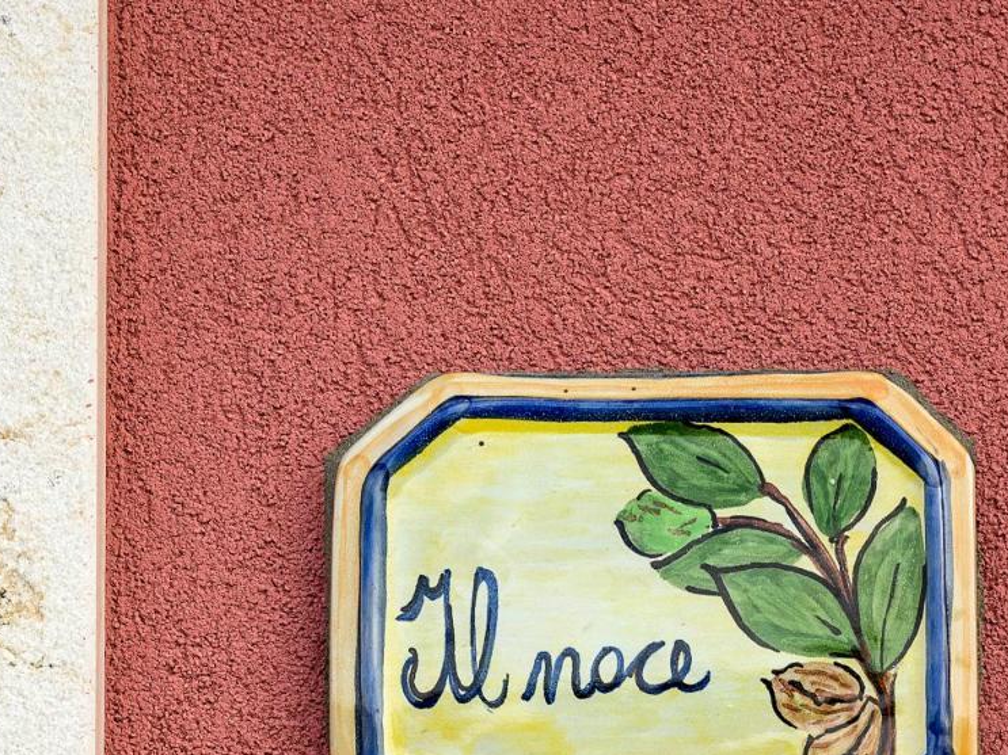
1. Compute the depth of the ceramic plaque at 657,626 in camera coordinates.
26.7 in
